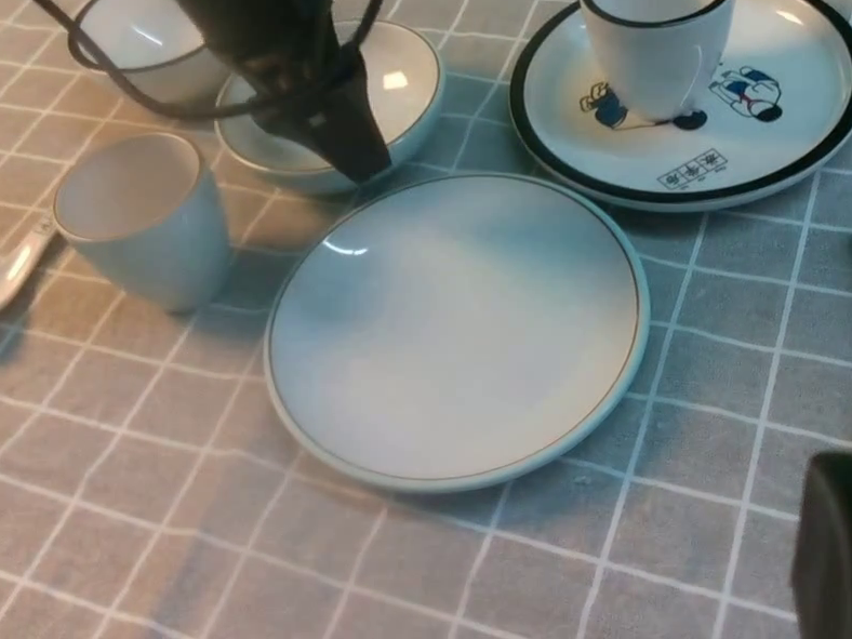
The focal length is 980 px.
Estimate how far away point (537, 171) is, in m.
0.535
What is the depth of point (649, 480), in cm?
41.4
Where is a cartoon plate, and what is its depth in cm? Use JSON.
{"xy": [711, 159], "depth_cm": 51.8}
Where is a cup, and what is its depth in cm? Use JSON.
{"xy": [135, 204], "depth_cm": 48.8}
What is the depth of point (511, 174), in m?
0.511
